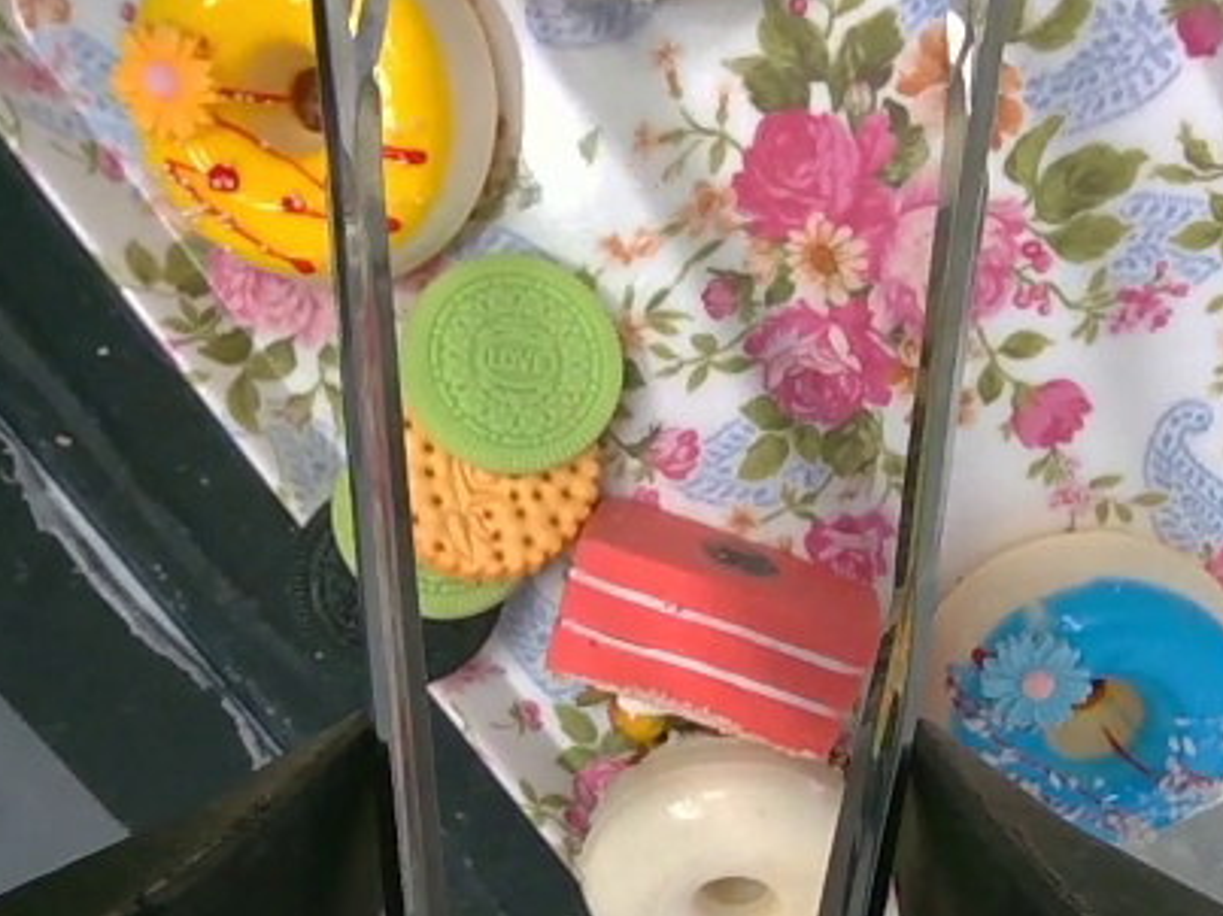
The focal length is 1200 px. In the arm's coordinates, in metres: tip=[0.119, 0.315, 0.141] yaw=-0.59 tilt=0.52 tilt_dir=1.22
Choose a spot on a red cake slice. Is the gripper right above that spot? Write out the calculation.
Red cake slice: pixel (714, 629)
Where the gripper would land: (737, 479)
Error right in the image: about -0.002 m
Error up in the image: about -0.024 m
Image right, in the arm's axes = (cos(yaw), sin(yaw)) = (cos(-0.59), sin(-0.59)) = (0.831, -0.556)
Image up, in the arm's axes = (-sin(yaw), cos(yaw)) = (0.556, 0.831)
Move = error right * image right + error up * image up = -0.002 * (0.831, -0.556) + (-0.024) * (0.556, 0.831) = (-0.015, -0.019) m
Target = tip + move = (0.119, 0.315) + (-0.015, -0.019) = (0.104, 0.296) m
Length of the move = sqrt((-0.015)^2 + (-0.019)^2) = 0.024 m
Lined up (within 0.02 m)? 0.024 >= 0.02, so no
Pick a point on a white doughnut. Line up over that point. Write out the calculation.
White doughnut: pixel (702, 859)
Where the gripper would land: (737, 479)
Error right in the image: about -0.003 m
Error up in the image: about -0.075 m
Image right, in the arm's axes = (cos(yaw), sin(yaw)) = (cos(-0.59), sin(-0.59)) = (0.831, -0.556)
Image up, in the arm's axes = (-sin(yaw), cos(yaw)) = (0.556, 0.831)
Move = error right * image right + error up * image up = -0.003 * (0.831, -0.556) + (-0.075) * (0.556, 0.831) = (-0.044, -0.061) m
Target = tip + move = (0.119, 0.315) + (-0.044, -0.061) = (0.075, 0.254) m
Length of the move = sqrt((-0.044)^2 + (-0.061)^2) = 0.075 m
Lined up before moving (within 0.02 m)? 0.075 >= 0.02, so no
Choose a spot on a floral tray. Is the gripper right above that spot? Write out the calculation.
Floral tray: pixel (1200, 365)
Where the gripper would land: (737, 479)
Error right in the image: about 0.093 m
Error up in the image: about 0.028 m
Image right, in the arm's axes = (cos(yaw), sin(yaw)) = (cos(-0.59), sin(-0.59)) = (0.831, -0.556)
Image up, in the arm's axes = (-sin(yaw), cos(yaw)) = (0.556, 0.831)
Move = error right * image right + error up * image up = 0.093 * (0.831, -0.556) + 0.028 * (0.556, 0.831) = (0.093, -0.028) m
Target = tip + move = (0.119, 0.315) + (0.093, -0.028) = (0.212, 0.287) m
Length of the move = sqrt(0.093^2 + (-0.028)^2) = 0.097 m
Lined up (within 0.02 m)? 0.097 >= 0.02, so no
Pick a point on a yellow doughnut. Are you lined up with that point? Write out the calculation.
Yellow doughnut: pixel (216, 86)
Where the gripper would land: (737, 479)
Error right in the image: about -0.092 m
Error up in the image: about 0.080 m
Image right, in the arm's axes = (cos(yaw), sin(yaw)) = (cos(-0.59), sin(-0.59)) = (0.831, -0.556)
Image up, in the arm's axes = (-sin(yaw), cos(yaw)) = (0.556, 0.831)
Move = error right * image right + error up * image up = -0.092 * (0.831, -0.556) + 0.080 * (0.556, 0.831) = (-0.032, 0.118) m
Target = tip + move = (0.119, 0.315) + (-0.032, 0.118) = (0.087, 0.433) m
Length of the move = sqrt((-0.032)^2 + 0.118^2) = 0.122 m
Lined up (within 0.02 m)? 0.122 >= 0.02, so no
